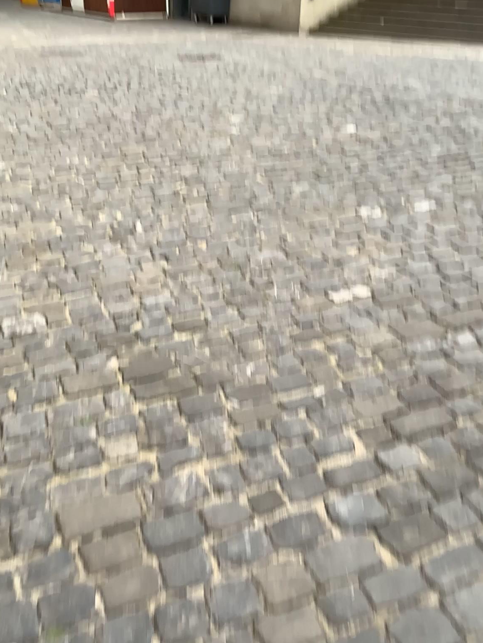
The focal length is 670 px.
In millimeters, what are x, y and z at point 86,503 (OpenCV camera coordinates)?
(-433, 508, 1875)

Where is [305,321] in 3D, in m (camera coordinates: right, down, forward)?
(0.27, 0.00, 2.82)

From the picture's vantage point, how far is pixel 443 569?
1669 millimetres

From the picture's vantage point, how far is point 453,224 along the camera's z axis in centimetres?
382

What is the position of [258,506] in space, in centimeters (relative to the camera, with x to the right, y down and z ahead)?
(5, 52, 187)

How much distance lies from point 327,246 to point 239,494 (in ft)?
6.31

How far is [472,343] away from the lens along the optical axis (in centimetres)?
264

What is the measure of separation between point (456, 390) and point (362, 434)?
0.44m

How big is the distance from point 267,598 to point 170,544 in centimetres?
30

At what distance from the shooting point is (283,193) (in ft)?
14.4

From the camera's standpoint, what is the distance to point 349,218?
395 cm

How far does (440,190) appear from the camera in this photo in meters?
4.42

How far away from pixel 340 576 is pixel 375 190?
3.23 meters

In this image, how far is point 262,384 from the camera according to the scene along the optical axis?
7.86 ft

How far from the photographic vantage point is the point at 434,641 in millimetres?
1489

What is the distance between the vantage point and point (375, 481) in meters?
1.95
